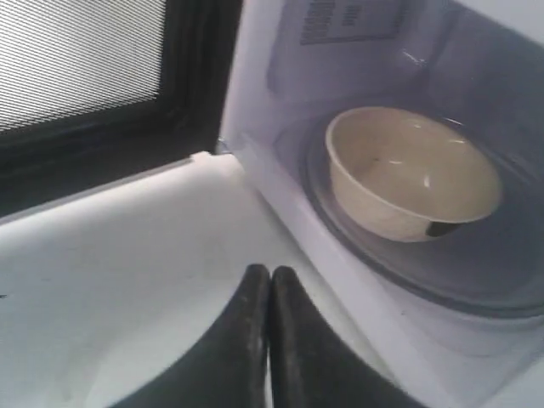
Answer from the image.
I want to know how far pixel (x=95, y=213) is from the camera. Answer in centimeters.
35 cm.

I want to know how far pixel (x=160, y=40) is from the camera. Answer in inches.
13 in.

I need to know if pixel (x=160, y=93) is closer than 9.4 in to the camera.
No.

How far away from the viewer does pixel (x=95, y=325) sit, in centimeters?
28 cm.

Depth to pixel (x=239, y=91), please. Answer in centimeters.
34 cm.

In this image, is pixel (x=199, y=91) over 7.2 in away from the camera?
Yes.

